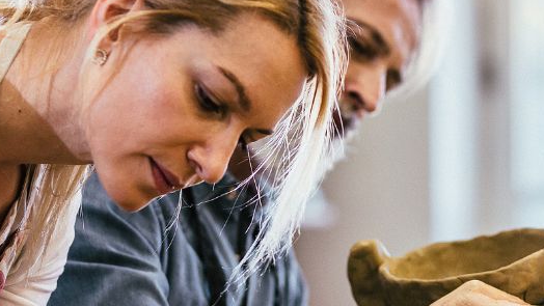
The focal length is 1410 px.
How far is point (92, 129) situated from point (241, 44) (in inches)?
7.0

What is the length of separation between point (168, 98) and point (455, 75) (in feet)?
10.6

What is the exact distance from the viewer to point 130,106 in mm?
1447

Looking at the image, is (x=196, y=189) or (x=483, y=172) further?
(x=483, y=172)

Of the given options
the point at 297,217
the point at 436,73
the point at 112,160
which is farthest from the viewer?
the point at 436,73

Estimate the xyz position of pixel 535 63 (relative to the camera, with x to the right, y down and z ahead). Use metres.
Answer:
(0.89, -0.30, 4.77)

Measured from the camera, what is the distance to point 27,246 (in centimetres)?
166

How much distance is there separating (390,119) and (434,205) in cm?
30

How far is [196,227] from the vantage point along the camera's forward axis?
2.13m

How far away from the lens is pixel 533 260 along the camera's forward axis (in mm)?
1632

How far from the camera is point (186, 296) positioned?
2.06 m

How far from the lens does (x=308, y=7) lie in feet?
5.14

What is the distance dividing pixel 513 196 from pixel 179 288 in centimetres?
286

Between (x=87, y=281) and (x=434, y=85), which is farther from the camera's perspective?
(x=434, y=85)

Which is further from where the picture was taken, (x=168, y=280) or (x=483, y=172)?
(x=483, y=172)

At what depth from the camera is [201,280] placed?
83.2 inches

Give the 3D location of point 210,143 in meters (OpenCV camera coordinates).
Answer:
(-0.06, -0.01, 1.48)

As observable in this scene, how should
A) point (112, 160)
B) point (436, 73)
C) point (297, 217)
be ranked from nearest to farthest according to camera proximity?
point (112, 160)
point (297, 217)
point (436, 73)

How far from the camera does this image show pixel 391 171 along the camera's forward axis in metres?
4.43

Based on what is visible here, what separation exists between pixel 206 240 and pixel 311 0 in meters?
0.65

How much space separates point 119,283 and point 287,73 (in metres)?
0.49

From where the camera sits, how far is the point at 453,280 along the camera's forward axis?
1.66m

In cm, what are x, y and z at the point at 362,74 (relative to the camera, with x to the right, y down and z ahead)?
(15, -13, 227)
